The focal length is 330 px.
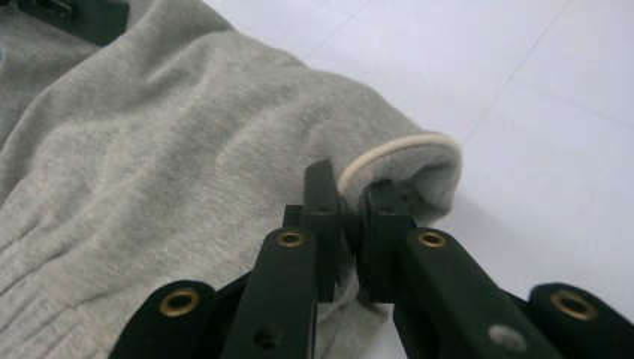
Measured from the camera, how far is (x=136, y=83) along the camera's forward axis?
6.55 inches

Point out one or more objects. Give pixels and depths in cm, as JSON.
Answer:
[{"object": "grey cloth", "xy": [187, 141], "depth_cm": 11.9}]

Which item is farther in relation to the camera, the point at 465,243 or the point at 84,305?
the point at 465,243

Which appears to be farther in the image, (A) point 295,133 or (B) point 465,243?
(B) point 465,243

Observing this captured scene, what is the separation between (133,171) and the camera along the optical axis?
0.415 feet

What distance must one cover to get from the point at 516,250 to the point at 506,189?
3.2 cm

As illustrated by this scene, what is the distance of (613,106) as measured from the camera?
17.9cm

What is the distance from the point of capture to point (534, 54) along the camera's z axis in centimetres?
20.4

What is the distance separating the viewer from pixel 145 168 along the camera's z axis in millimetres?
121

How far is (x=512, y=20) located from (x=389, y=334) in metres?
0.222

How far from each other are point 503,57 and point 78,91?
24.6cm

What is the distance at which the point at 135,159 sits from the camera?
0.432 ft

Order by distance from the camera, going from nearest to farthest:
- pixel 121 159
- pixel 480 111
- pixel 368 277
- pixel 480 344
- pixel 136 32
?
pixel 480 344 → pixel 368 277 → pixel 121 159 → pixel 136 32 → pixel 480 111

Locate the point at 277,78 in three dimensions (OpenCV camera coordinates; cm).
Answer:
(-1.5, -4.0, 12.9)

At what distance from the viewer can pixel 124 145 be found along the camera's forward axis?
14.3cm

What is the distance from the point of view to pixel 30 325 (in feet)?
0.343

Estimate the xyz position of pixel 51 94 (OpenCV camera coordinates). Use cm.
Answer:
(-13.4, -4.2, 16.3)
